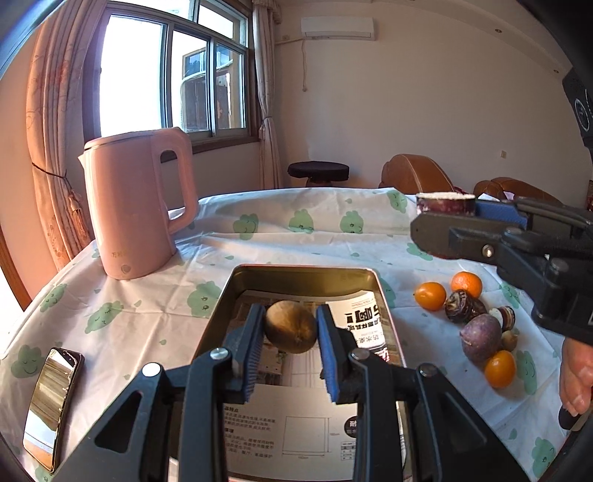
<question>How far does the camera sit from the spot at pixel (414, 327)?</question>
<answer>That's 8.2 inches.</answer>
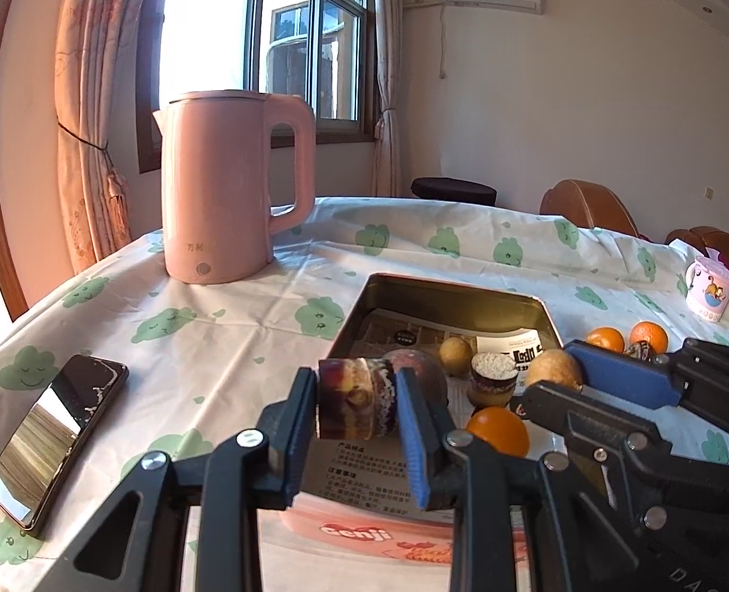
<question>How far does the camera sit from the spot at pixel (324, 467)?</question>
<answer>That's 6.2 inches.</answer>
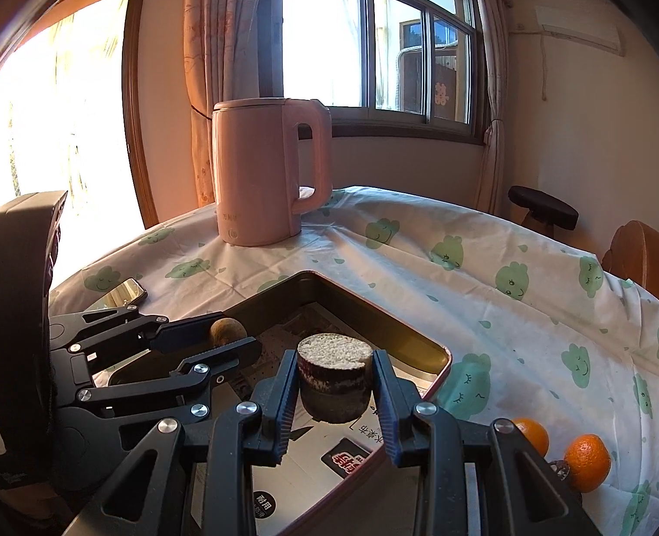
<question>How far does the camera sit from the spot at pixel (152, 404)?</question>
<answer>That's 3.3 inches.</answer>
